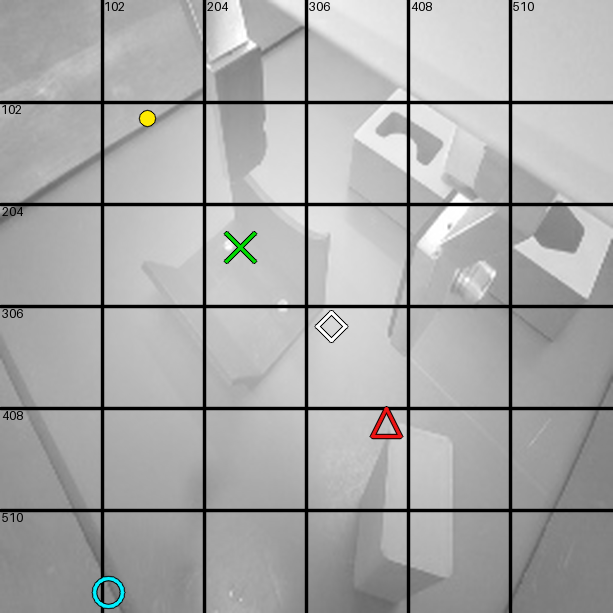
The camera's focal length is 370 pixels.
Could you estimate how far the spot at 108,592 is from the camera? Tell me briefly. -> About 238mm.
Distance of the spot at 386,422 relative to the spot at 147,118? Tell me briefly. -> It's about 382mm.
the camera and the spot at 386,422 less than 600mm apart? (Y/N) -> Y.
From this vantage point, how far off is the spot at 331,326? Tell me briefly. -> Approximately 337mm.
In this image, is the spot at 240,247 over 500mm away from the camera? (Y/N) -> N.
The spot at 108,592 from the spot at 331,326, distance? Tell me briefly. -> About 220mm apart.
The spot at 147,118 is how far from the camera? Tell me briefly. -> About 450mm.
